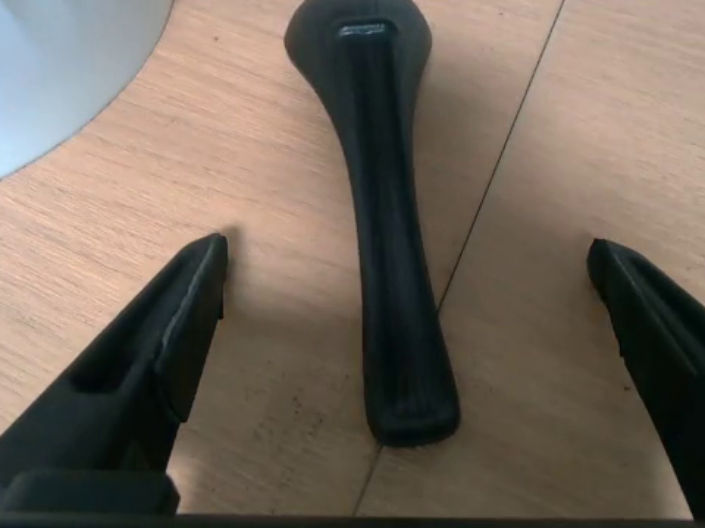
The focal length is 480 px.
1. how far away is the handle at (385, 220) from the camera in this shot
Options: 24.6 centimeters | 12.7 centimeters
12.7 centimeters
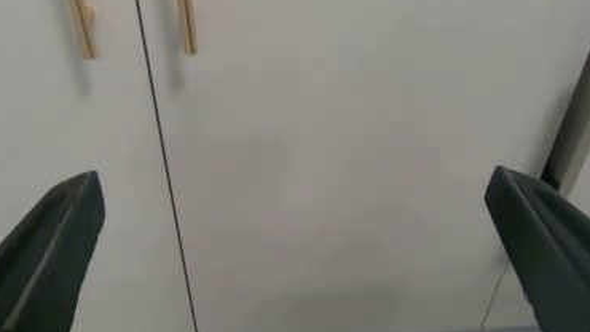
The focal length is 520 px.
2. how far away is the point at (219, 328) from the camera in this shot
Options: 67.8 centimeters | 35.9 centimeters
67.8 centimeters
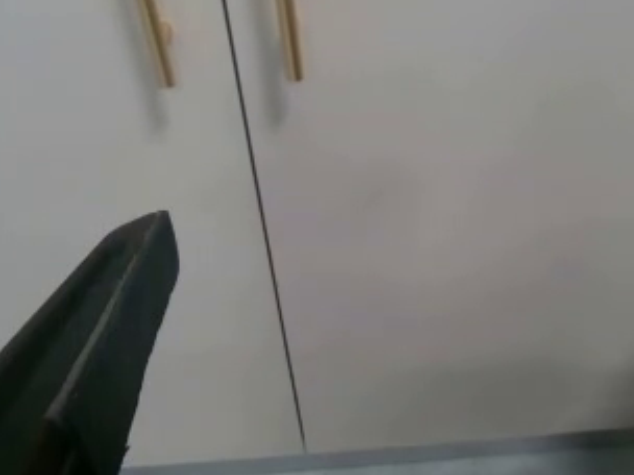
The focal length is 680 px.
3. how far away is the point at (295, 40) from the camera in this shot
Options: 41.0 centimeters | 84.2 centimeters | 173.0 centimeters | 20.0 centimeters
41.0 centimeters
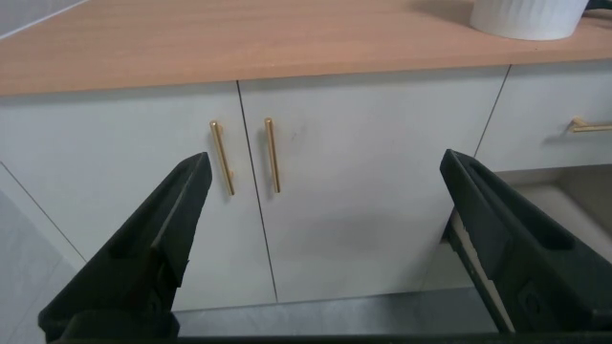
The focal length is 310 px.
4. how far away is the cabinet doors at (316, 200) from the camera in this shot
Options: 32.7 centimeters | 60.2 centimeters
60.2 centimeters
